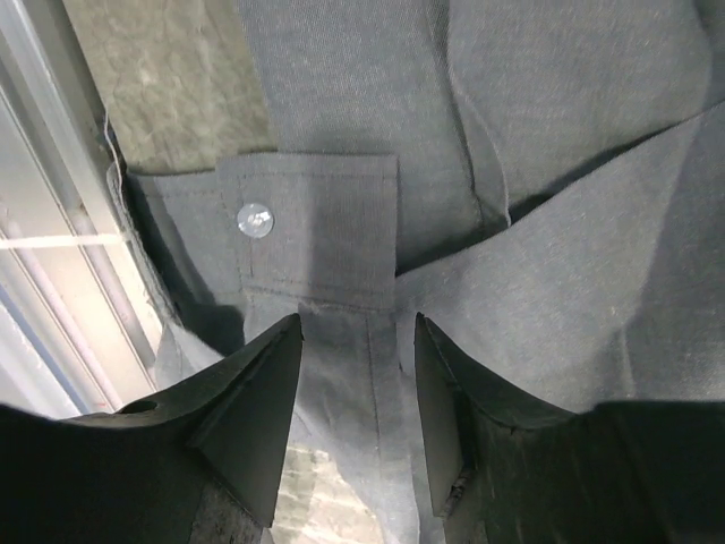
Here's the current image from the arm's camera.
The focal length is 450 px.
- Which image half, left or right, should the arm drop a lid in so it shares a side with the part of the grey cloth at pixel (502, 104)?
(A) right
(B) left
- (A)
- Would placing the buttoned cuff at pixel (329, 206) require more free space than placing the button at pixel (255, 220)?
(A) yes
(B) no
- (A)
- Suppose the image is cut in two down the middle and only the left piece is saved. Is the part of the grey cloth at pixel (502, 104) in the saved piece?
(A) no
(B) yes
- (A)
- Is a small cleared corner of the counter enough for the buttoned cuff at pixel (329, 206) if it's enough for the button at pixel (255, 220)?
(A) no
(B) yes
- (A)
